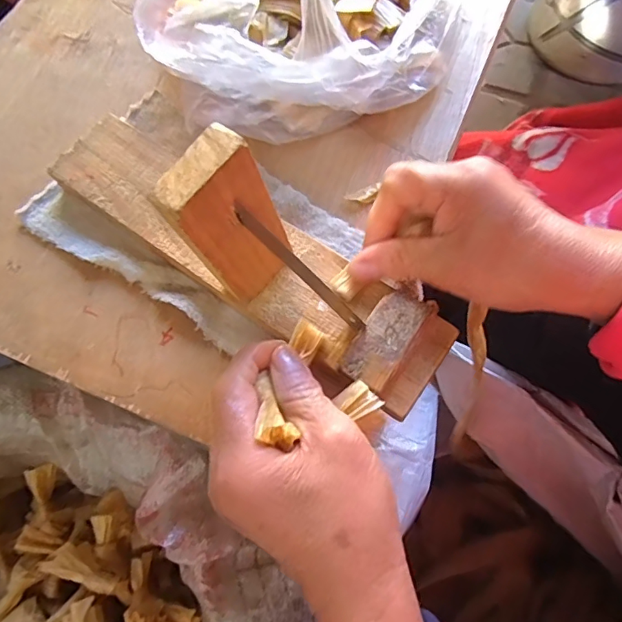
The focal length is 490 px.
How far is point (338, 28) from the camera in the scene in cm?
27.4

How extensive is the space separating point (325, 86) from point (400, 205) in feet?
0.331

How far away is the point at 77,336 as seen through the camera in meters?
0.313

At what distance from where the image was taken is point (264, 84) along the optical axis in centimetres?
30.3

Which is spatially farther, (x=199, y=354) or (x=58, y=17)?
(x=58, y=17)

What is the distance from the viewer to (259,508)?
0.197 metres

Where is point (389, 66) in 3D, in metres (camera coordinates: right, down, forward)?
(0.049, -0.151, 0.295)

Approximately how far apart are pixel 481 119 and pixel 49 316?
0.839 meters

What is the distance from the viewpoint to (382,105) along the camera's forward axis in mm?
325

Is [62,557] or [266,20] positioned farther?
[62,557]

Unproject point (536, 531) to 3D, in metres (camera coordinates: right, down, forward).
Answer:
(0.255, 0.249, 0.541)

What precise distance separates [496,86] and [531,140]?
22.6cm

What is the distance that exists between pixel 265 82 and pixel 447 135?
129mm

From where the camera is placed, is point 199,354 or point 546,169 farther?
point 546,169

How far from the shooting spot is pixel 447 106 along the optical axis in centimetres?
34.2

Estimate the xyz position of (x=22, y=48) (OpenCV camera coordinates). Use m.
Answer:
(-0.234, -0.215, 0.412)

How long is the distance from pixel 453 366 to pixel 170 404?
270mm

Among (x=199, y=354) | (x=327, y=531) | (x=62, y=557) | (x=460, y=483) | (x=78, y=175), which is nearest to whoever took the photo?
(x=327, y=531)

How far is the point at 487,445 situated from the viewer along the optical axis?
46.3 cm

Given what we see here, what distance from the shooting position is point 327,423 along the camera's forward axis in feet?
0.698

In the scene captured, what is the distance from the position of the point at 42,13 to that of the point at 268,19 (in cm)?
23.0

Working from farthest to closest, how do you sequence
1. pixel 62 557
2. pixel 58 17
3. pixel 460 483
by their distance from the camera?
pixel 460 483
pixel 58 17
pixel 62 557

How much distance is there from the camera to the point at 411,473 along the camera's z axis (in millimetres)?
424
